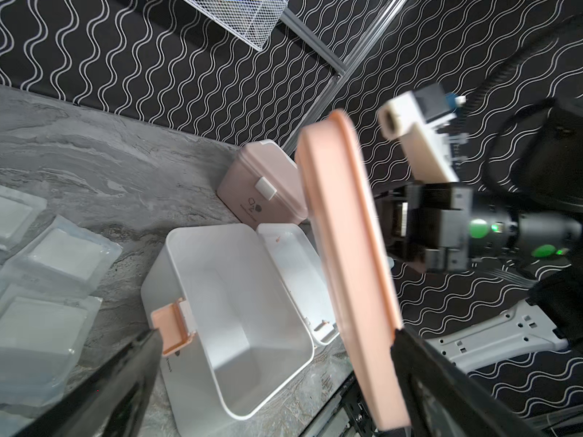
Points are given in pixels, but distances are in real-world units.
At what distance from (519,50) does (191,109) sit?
2.774ft

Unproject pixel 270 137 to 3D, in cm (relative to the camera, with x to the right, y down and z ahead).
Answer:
(-8.6, -30.3, 95.1)

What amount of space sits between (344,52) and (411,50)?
206 mm

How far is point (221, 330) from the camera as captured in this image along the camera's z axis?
1.357 ft

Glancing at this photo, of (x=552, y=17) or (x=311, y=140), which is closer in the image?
(x=311, y=140)

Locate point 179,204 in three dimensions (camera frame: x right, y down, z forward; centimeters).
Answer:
(-24.4, -3.0, 51.9)

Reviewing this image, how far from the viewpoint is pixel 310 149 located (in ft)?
0.479

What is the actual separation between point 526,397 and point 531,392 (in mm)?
16

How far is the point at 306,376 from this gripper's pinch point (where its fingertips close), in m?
0.438

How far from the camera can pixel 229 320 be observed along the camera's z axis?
0.434 m

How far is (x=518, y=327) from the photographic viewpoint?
41.3 centimetres

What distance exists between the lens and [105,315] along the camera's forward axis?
12.66 inches

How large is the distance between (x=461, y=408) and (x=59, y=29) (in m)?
0.715

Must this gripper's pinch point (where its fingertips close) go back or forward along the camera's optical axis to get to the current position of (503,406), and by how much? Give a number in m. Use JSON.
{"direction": "back", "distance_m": 0.033}

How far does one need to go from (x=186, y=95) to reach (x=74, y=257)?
0.494 m

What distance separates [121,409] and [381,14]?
3.389ft

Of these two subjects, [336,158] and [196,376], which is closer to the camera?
[336,158]

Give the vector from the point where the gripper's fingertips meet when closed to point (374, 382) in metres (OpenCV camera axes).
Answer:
(0.057, 0.051, 0.066)

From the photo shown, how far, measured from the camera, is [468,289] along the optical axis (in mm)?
683

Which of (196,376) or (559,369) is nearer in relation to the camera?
(196,376)

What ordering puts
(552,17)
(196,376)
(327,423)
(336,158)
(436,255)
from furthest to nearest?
(552,17), (327,423), (196,376), (436,255), (336,158)

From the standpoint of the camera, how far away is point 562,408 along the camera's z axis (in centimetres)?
58.2

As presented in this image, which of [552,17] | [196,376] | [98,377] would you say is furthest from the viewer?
[552,17]

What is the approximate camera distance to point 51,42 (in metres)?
0.433

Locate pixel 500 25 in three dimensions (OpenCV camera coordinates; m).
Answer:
(0.531, -0.461, 0.627)

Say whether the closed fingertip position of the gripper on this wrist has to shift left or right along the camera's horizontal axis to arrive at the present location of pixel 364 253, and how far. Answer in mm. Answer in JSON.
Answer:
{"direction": "right", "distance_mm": 48}

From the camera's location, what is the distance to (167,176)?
54.6 centimetres
